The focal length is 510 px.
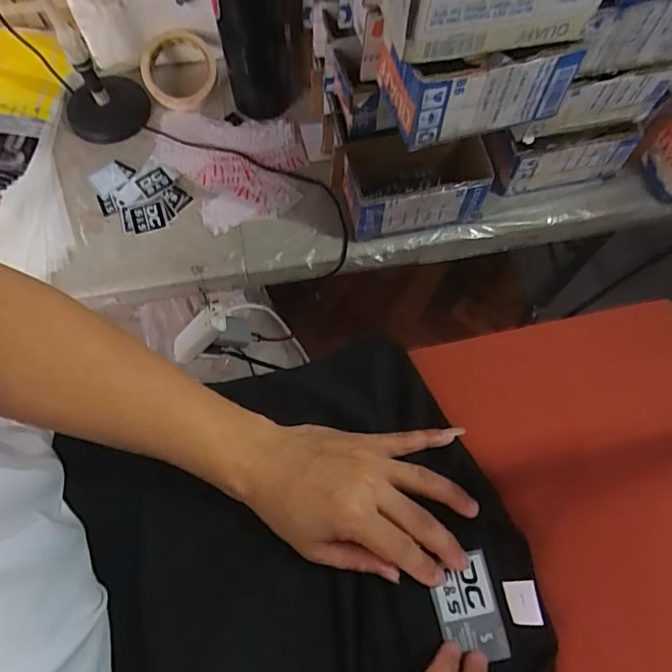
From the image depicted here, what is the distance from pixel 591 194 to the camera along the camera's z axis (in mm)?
651

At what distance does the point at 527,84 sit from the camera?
1.425 ft

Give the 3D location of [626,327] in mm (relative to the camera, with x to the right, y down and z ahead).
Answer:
(249, -7, 437)

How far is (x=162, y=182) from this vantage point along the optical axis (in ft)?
2.17

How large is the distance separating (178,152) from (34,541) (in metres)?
0.53

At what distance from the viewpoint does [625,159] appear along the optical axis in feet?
2.04

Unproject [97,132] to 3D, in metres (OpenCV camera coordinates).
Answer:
(-0.323, -0.275, 0.690)

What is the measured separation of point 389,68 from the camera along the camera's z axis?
454mm

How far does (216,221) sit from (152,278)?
0.344 ft

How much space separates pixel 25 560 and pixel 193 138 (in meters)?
0.56

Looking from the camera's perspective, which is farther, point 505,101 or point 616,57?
point 616,57

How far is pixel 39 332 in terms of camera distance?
11.74 inches

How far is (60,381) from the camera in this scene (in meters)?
0.30

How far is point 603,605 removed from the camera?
0.36 meters

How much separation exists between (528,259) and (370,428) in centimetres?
110.5

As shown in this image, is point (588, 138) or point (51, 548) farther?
point (588, 138)

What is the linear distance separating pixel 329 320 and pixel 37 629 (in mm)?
1277

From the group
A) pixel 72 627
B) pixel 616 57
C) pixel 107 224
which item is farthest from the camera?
pixel 107 224

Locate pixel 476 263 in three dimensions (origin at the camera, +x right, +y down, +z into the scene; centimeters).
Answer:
(38.3, -19.7, 139.0)

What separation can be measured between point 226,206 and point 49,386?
394mm

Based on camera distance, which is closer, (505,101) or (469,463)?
(469,463)

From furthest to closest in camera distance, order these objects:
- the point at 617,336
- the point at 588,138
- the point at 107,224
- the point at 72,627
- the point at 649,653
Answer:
1. the point at 107,224
2. the point at 588,138
3. the point at 617,336
4. the point at 649,653
5. the point at 72,627

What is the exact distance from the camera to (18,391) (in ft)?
0.98
